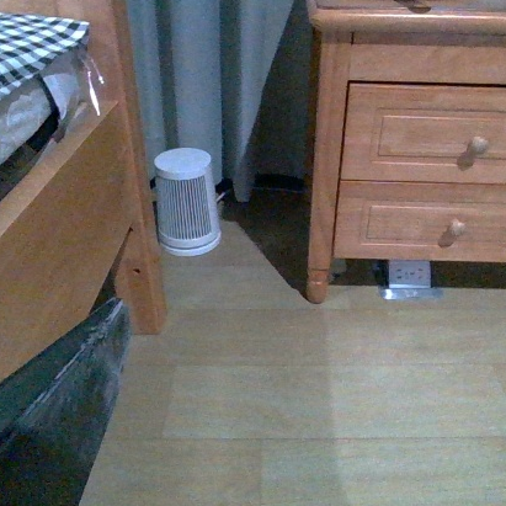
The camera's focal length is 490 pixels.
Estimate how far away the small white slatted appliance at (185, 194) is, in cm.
103.8
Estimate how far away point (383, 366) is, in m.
0.794
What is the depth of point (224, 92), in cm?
109.2
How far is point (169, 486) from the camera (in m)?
0.623
